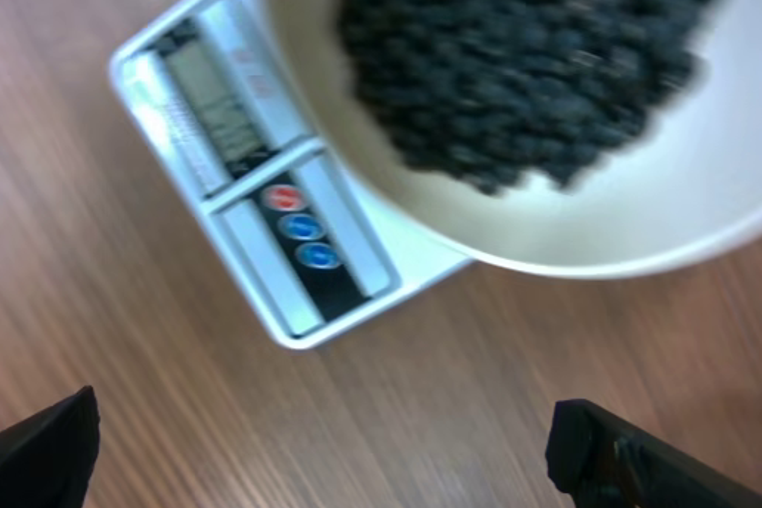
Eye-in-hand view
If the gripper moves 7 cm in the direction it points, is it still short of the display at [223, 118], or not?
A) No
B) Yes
B
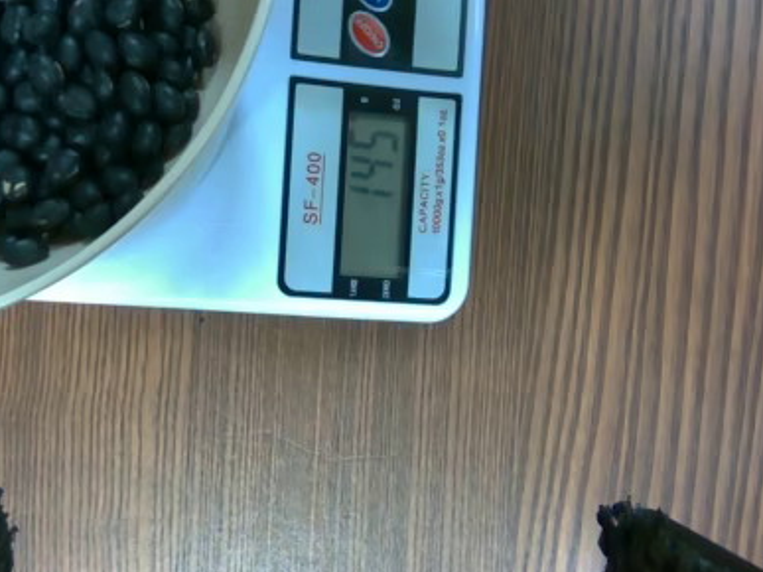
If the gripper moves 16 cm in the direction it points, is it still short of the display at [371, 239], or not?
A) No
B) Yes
A
